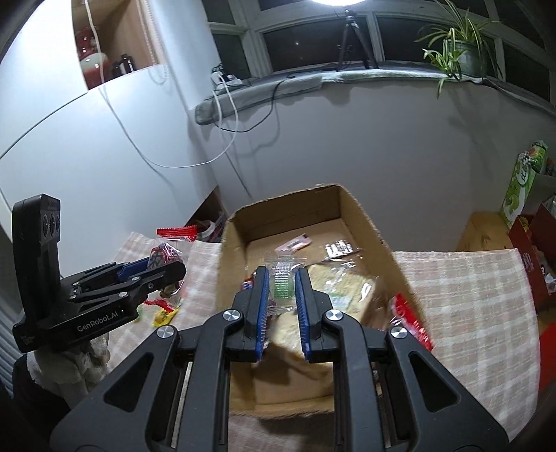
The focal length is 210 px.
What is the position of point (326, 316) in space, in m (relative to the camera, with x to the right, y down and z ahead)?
(0.018, 0.038, 0.077)

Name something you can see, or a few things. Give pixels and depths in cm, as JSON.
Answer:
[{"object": "open box", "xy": [299, 212], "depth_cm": 31.3}, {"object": "pink packet", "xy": [294, 243], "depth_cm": 29.6}, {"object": "red packet", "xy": [406, 314], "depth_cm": 13.0}, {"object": "pale wrapped biscuit pack", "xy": [344, 285], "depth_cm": 19.6}, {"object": "green candy", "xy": [283, 278], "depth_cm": 12.6}]

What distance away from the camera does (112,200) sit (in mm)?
411

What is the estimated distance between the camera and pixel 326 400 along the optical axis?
0.137 m

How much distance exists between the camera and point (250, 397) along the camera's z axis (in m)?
0.149

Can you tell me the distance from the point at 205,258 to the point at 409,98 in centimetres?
58.4

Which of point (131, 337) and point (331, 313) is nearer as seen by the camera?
point (331, 313)

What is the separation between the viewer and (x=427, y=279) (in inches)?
8.11

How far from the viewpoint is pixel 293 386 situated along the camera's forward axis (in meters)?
0.159

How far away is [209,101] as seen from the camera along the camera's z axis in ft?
1.893

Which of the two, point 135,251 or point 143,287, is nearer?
point 143,287

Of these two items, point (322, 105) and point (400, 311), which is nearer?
point (400, 311)

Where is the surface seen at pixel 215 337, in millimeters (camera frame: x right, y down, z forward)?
(-22, 41, 64)

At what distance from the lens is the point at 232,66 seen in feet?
3.098

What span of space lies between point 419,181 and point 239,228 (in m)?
0.544

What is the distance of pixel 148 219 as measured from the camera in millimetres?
522

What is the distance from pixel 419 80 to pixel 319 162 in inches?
15.01

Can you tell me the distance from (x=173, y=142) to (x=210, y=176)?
0.210 m
